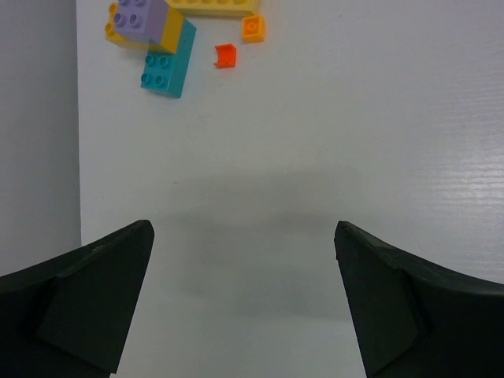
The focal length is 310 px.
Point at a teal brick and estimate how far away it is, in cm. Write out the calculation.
Location: (163, 76)
Edge pixels: (150, 51), (189, 60)
Size in pixels = sqrt((189 - 150)^2 + (60 - 51)^2) = 40 px
True size: about 3.4 cm
Depth = focal length * true size / size in pixels = 310 * 3.4 / 40 = 26.4 cm
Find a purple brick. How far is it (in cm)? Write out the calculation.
Location: (138, 19)
Edge pixels: (114, 16), (164, 22)
Size in pixels = sqrt((164 - 114)^2 + (22 - 16)^2) = 50 px
True size: about 3.7 cm
Depth = focal length * true size / size in pixels = 310 * 3.7 / 50 = 22.9 cm
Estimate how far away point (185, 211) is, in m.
0.275
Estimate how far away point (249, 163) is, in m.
0.251
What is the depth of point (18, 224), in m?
0.337
